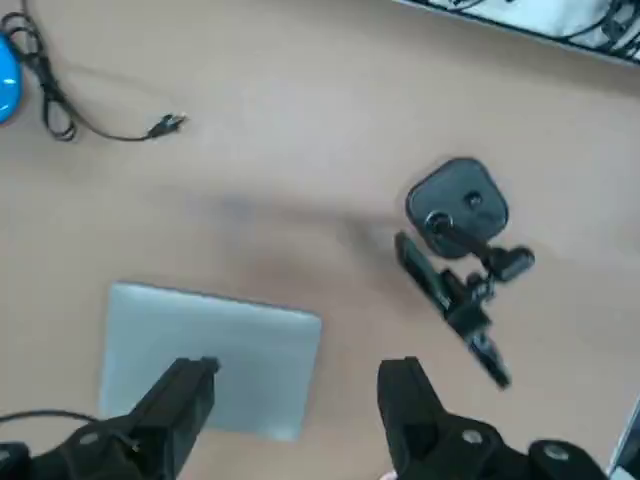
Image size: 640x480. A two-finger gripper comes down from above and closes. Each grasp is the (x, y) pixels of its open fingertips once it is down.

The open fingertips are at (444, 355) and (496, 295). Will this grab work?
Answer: Yes

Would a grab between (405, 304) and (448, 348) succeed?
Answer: No

